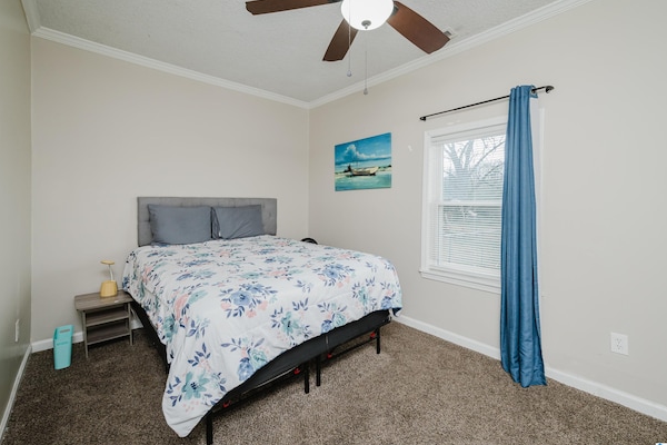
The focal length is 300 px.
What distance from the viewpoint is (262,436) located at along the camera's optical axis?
164cm

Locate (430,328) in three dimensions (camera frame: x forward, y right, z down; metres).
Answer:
(2.96, 0.94, 1.02)

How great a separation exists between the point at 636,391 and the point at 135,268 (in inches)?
145

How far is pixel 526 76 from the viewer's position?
7.53 ft

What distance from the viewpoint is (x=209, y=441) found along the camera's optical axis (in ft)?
5.14

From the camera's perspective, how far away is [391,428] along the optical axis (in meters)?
1.72

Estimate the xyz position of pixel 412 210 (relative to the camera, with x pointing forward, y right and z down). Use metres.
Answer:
(3.07, 0.80, -0.12)

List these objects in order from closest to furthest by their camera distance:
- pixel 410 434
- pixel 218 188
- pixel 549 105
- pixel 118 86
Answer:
1. pixel 410 434
2. pixel 549 105
3. pixel 118 86
4. pixel 218 188

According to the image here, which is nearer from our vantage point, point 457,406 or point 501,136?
point 457,406

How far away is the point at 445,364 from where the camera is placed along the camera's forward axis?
7.91 feet

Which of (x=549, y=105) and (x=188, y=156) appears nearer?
(x=549, y=105)

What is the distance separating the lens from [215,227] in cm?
328

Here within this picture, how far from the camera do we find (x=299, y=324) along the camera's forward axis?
1760 millimetres

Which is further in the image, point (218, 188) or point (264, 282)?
point (218, 188)

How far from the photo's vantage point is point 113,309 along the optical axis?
8.93ft

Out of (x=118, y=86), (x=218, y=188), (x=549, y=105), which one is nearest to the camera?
(x=549, y=105)

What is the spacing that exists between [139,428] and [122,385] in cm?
53

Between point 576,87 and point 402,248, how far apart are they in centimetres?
187

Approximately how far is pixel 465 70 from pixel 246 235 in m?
2.73

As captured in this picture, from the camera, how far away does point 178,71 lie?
124 inches

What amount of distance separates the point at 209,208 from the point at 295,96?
1.88 meters

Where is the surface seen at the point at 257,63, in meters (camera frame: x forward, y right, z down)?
(3.04, -0.78, -1.62)

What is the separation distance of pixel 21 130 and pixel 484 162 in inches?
139
